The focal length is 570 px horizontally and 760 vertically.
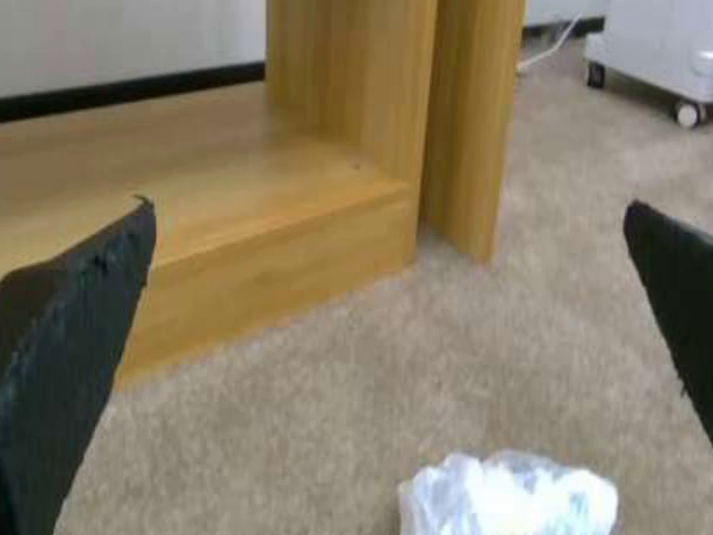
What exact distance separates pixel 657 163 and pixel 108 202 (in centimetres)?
93.3

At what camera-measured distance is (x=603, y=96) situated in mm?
1320

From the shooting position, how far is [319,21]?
752 mm

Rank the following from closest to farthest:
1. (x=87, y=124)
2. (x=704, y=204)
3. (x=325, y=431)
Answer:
(x=325, y=431) → (x=87, y=124) → (x=704, y=204)

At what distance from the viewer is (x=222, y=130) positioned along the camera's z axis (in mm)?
762

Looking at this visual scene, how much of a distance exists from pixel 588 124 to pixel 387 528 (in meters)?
0.935

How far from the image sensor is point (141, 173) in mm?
656

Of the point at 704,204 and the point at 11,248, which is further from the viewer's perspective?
the point at 704,204

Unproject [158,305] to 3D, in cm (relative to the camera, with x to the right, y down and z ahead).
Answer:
(-18.9, 2.7, 53.3)

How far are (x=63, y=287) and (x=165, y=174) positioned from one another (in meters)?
0.611

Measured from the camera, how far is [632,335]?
2.118ft

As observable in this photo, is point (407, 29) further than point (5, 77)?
No

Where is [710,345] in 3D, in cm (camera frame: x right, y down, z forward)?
(6.0, 1.0, 9.8)

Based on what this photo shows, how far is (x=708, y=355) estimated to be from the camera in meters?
0.098

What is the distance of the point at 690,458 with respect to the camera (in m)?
0.519

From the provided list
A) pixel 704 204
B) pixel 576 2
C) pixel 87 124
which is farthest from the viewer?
pixel 576 2

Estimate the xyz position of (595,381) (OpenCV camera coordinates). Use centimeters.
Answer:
(24.3, 8.7, 58.6)

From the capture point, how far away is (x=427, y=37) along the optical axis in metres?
0.608

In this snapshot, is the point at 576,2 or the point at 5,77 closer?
the point at 5,77

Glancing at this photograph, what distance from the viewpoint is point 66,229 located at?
1.828ft

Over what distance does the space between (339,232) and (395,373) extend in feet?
0.455

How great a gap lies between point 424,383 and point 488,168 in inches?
9.24

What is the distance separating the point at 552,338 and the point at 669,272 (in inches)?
21.87
